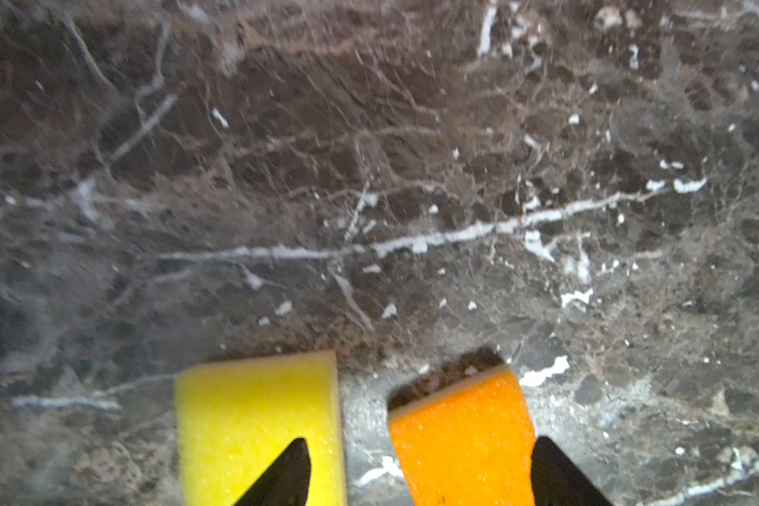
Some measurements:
When the loose yellow sponge at (248, 420) is moved to the loose orange sponge at (463, 465), does it go right or left in the photo?
(A) right
(B) left
=> (A)
Is 0.7in forward too short, in the sense that the gripper's fingertips would stop short of the loose yellow sponge at (248, 420)?
(A) Yes
(B) No
=> (A)
To steer the gripper away from the loose orange sponge at (463, 465), which vertical direction in the image is correct?
(A) down
(B) up
=> (B)
